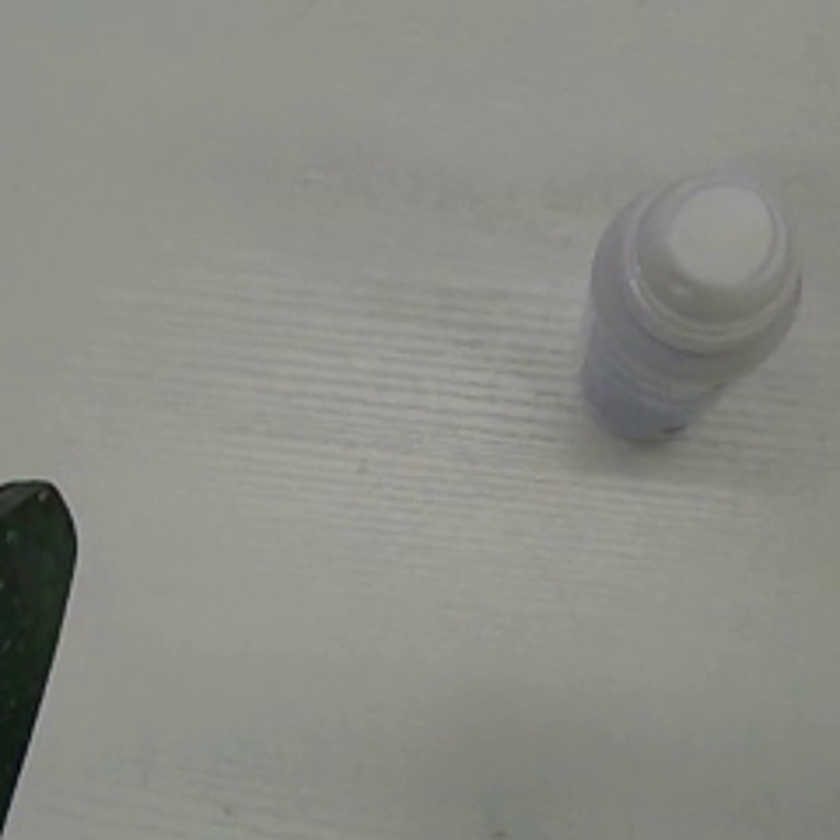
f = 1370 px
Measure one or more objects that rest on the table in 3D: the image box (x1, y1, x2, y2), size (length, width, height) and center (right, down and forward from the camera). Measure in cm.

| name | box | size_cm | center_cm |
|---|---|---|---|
| white bottle | [581, 175, 802, 441] | [3.6, 3.3, 15.6] | [5.5, -1.6, 31.4] |

